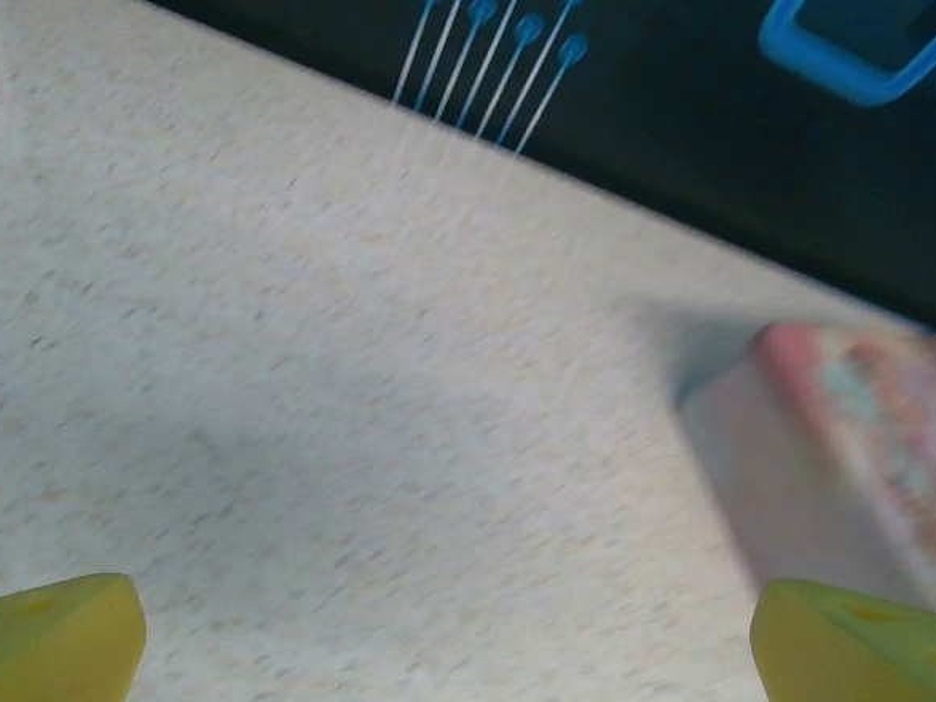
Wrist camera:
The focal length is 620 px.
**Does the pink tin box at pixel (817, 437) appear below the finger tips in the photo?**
No.

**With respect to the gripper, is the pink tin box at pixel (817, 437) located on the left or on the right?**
Right for the pink tin box at pixel (817, 437).

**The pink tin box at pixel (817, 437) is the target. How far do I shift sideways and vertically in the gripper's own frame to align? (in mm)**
Shift 186 mm to the right and 93 mm down.

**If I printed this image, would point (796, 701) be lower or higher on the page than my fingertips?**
Point (796, 701) is lower in the image.

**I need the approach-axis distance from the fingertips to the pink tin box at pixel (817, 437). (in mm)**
199 mm along the approach axis.

